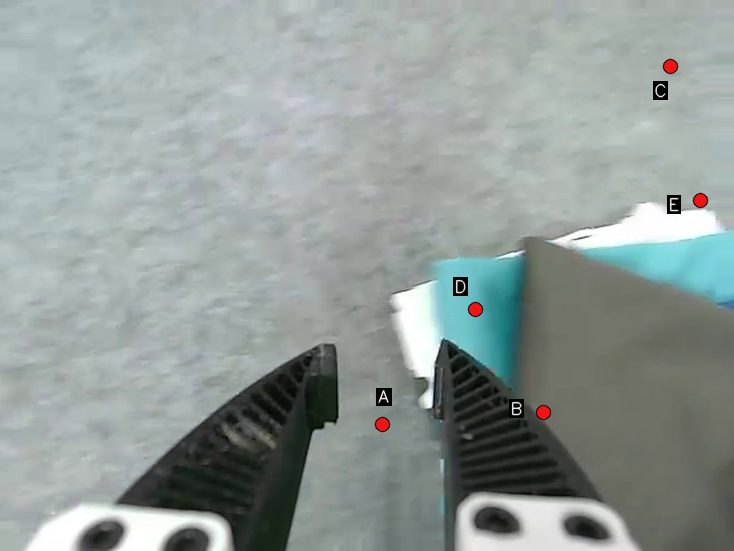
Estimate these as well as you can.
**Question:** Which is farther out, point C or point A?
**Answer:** I'd go with point C.

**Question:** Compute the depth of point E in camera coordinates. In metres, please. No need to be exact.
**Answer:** The camera is 0.30 meters from point E.

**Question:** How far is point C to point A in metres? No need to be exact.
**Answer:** It comes to 0.28 meters.

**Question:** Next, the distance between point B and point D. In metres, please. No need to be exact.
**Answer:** Straight line: 0.04 meters.

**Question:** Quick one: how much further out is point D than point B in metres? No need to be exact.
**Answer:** I'd say 0.03 meters.

